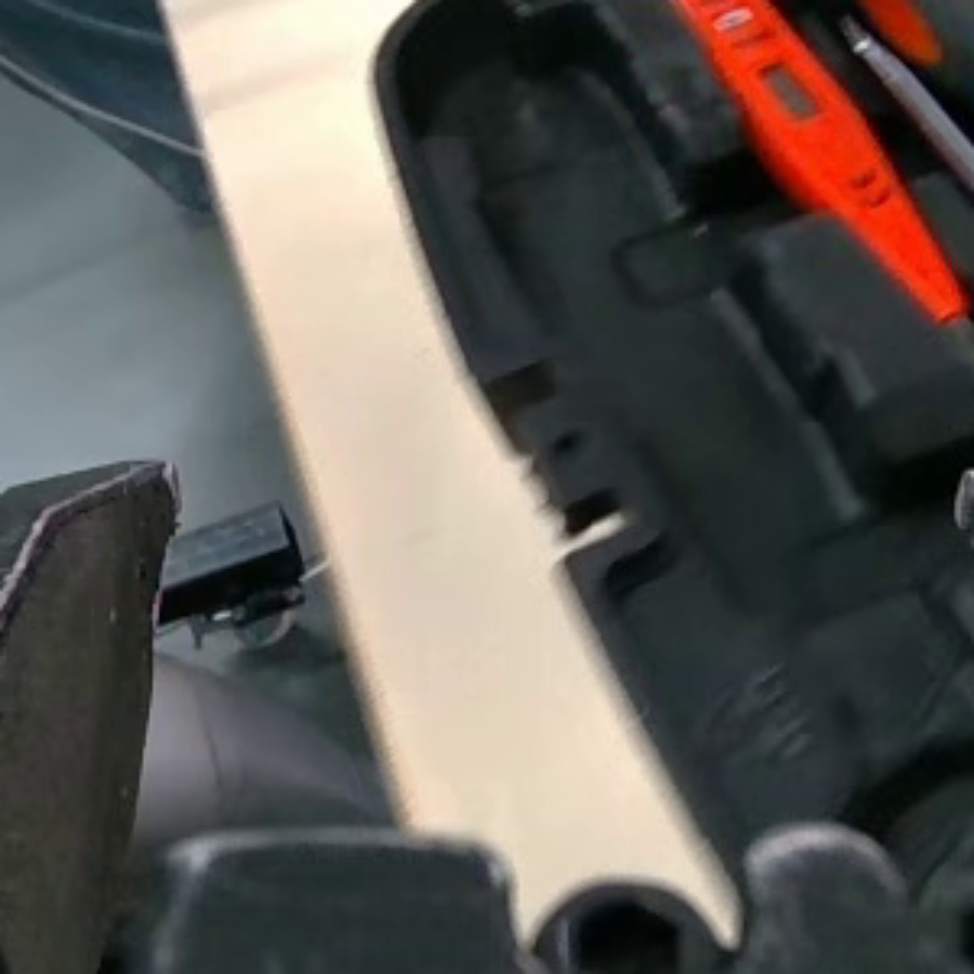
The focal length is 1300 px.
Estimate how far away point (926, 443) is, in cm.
20.0
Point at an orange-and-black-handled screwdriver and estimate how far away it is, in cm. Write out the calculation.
Location: (810, 134)
Edge pixels: (780, 180), (863, 118)
Span in pixels = √((863 − 780)² + (180 − 118)²) = 104 px
Real span ≈ 1.9 cm
Depth = focal length × real span / span in pixels = 1300 × 1.9 / 104 = 23.8 cm
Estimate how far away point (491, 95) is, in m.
0.27
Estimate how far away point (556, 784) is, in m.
0.19
